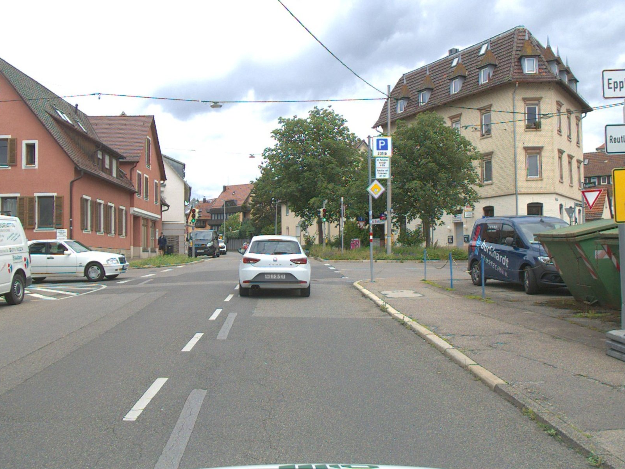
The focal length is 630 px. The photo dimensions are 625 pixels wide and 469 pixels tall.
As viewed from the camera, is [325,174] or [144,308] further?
[325,174]

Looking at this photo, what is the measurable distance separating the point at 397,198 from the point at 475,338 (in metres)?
28.6

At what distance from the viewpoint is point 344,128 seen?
1881 inches

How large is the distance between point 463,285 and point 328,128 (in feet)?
102

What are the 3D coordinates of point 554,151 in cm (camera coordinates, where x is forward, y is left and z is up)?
(4415, -1673, 551)

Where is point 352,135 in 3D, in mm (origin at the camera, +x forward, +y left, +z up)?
(49486, -3128, 7419)

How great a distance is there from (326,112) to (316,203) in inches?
324

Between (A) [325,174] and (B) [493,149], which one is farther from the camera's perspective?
(A) [325,174]

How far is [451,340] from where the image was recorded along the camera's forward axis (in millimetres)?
8881

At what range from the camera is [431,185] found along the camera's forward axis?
1480 inches

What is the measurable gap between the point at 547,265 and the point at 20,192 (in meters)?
25.4

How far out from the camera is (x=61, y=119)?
116ft

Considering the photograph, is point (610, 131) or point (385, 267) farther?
point (385, 267)

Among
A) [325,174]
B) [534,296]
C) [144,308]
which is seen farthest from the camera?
[325,174]

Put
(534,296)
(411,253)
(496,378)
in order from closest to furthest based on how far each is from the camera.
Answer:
1. (496,378)
2. (534,296)
3. (411,253)

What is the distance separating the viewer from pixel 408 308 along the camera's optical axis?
12512 millimetres

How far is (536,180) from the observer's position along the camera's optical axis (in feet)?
144

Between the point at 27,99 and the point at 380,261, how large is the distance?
19.5 meters

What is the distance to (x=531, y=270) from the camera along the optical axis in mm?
14456

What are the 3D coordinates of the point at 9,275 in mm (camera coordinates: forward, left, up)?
(13573, 6599, -857)

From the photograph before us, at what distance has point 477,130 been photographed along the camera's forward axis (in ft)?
155

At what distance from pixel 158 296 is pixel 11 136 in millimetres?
19510

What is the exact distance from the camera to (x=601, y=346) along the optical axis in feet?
25.8
